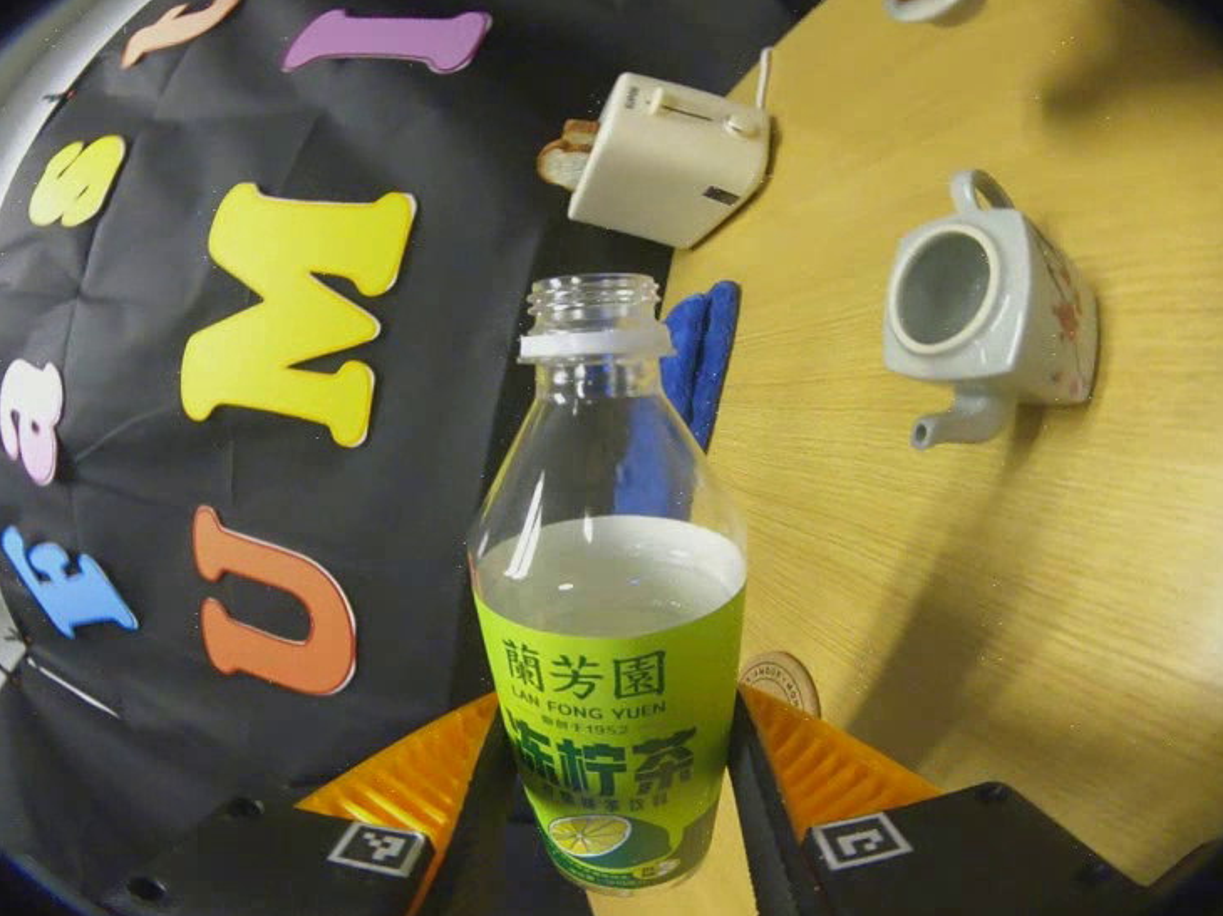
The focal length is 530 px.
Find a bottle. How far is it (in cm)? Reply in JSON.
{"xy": [608, 535], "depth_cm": 8.7}
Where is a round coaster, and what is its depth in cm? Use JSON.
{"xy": [773, 672], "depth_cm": 25.2}
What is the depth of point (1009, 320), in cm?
9.5
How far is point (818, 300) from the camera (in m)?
0.29
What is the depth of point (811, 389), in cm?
28.7
